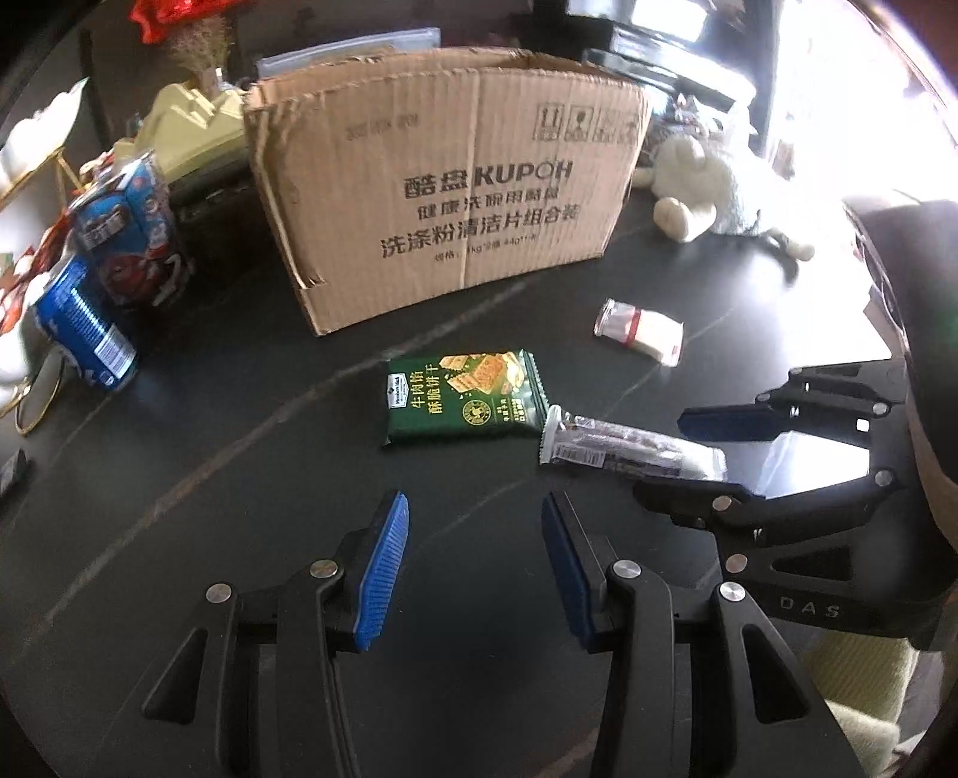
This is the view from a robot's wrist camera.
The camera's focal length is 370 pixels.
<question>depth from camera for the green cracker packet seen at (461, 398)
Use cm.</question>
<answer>~19cm</answer>
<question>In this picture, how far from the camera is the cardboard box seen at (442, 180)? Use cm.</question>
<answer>~16cm</answer>
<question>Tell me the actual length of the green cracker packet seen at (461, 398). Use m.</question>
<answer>~0.09m</answer>
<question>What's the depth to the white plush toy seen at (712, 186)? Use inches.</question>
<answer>~11in</answer>
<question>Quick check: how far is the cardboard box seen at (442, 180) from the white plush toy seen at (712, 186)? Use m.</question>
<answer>~0.33m</answer>
